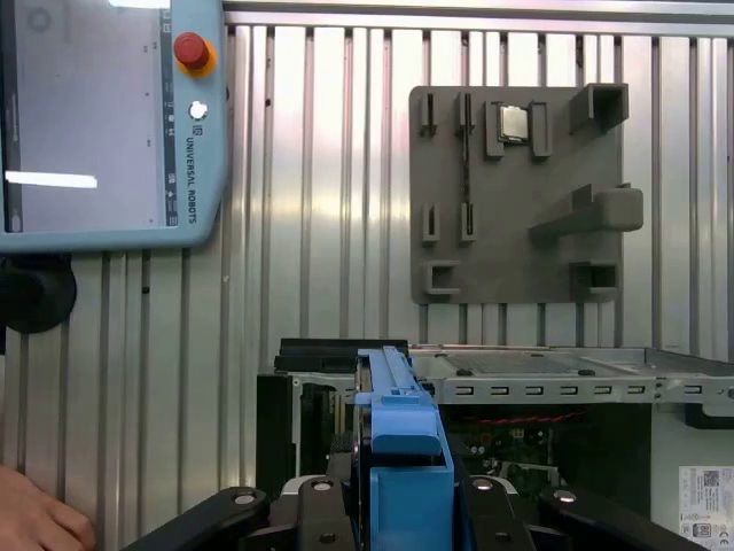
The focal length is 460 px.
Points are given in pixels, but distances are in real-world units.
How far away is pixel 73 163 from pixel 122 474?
0.306 metres

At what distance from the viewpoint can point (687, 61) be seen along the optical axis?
0.469 m

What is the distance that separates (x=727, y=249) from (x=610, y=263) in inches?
6.32

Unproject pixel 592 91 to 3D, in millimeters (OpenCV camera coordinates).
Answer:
(212, -176, 419)

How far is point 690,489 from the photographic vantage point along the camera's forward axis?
0.981 feet

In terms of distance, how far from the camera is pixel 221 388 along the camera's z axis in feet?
1.484

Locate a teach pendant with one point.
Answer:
[109, 127]

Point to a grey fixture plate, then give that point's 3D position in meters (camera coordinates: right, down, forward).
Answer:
(517, 194), at (0.153, -0.086, 0.453)

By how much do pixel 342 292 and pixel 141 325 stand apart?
204mm

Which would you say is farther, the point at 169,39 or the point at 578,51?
the point at 578,51

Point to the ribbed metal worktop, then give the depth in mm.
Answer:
[310, 171], 463 mm

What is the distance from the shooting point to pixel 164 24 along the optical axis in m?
0.424

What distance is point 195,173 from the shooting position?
41.9 centimetres

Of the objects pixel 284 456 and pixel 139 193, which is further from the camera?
pixel 139 193

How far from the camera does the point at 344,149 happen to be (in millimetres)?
466

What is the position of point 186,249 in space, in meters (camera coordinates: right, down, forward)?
(-0.179, -0.031, 0.458)

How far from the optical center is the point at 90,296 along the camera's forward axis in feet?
1.482

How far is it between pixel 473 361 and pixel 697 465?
0.159m

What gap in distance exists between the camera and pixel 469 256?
45.1cm

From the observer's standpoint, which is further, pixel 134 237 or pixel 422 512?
pixel 134 237
